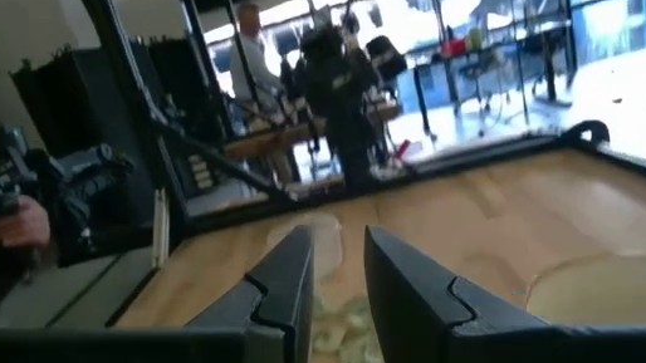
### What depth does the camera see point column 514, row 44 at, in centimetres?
401.1

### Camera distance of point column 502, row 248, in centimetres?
47.7

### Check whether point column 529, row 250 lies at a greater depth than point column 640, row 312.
yes

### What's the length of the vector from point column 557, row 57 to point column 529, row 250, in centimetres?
432.2

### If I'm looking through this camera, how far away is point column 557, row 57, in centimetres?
403.7

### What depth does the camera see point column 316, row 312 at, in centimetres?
45.0

